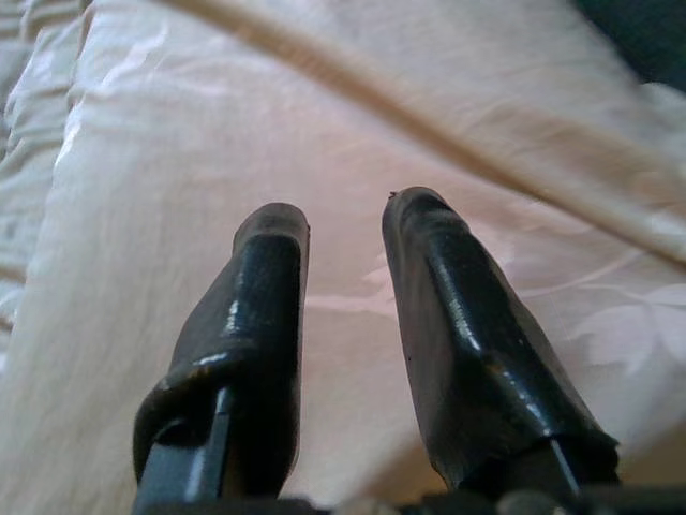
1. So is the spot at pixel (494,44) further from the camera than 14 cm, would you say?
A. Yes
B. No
A
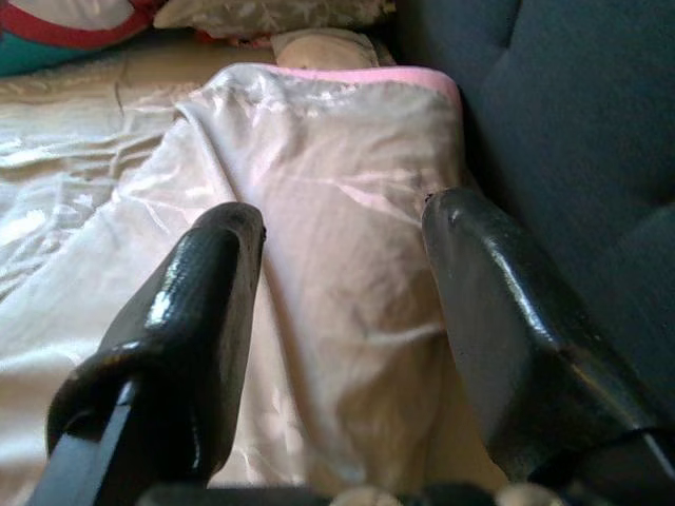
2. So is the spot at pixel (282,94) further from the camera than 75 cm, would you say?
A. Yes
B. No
B
